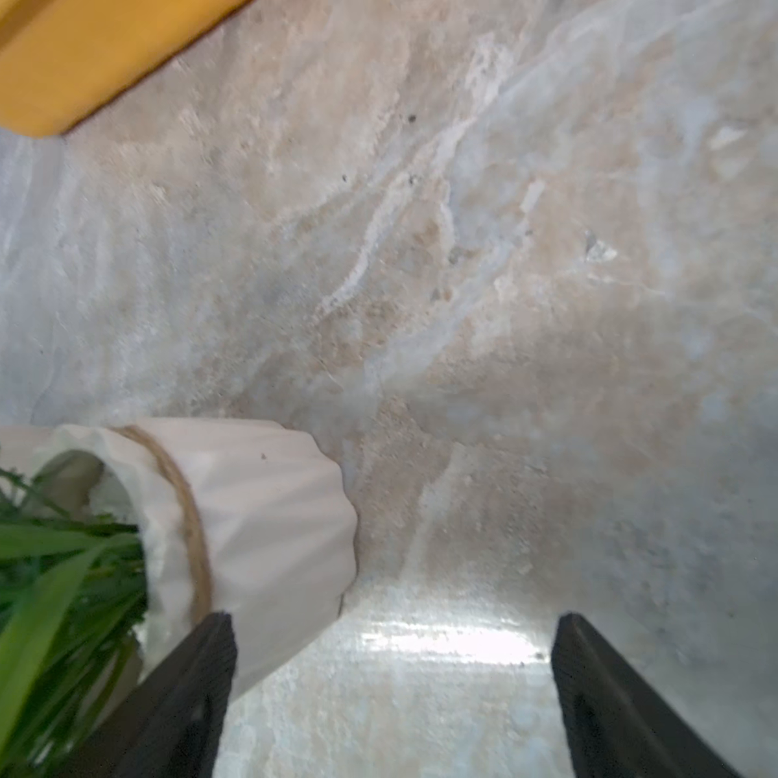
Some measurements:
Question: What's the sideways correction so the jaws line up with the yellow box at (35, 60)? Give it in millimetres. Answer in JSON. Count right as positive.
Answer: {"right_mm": -203}

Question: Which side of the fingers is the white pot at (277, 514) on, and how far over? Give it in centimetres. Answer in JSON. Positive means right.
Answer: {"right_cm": -4.4}

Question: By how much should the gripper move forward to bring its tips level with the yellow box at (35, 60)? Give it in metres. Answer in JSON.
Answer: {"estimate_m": 0.225}

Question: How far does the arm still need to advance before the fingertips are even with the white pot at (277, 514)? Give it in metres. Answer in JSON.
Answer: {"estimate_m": 0.056}

